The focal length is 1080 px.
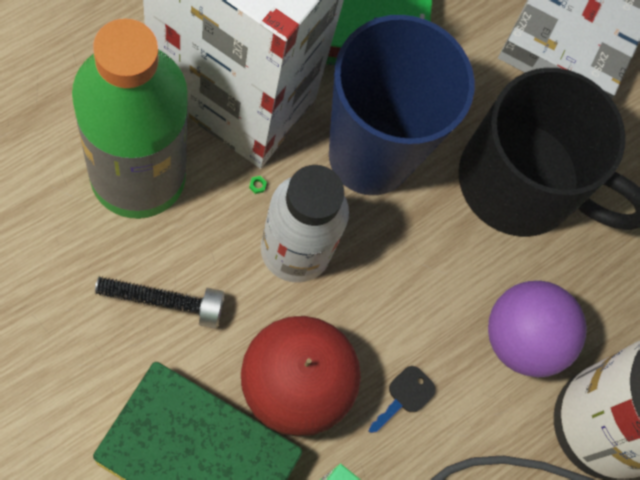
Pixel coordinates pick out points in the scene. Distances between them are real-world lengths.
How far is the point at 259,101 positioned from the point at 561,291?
20.4 centimetres

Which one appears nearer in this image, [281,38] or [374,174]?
[281,38]

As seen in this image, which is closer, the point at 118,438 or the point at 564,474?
the point at 118,438

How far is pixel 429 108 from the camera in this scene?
0.642 meters

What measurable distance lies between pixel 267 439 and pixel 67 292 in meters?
0.149

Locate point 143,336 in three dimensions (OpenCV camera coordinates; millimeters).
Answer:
(-104, 57, 632)

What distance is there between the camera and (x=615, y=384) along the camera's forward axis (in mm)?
556

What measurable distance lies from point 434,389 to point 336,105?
180 millimetres

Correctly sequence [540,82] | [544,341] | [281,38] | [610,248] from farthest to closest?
[610,248] > [540,82] > [544,341] > [281,38]

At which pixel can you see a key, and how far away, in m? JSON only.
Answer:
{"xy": [406, 394], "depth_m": 0.637}

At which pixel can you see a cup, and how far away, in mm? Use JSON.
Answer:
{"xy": [396, 99], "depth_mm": 663}

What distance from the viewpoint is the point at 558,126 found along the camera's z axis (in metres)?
0.688

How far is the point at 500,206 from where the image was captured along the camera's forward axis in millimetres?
650

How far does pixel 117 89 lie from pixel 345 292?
205 millimetres

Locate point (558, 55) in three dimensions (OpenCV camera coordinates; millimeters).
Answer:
(154, -119, 694)

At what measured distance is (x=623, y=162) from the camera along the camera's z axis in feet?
2.318

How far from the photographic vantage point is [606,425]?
57.1 centimetres

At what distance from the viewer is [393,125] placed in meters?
0.687

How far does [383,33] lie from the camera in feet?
1.971
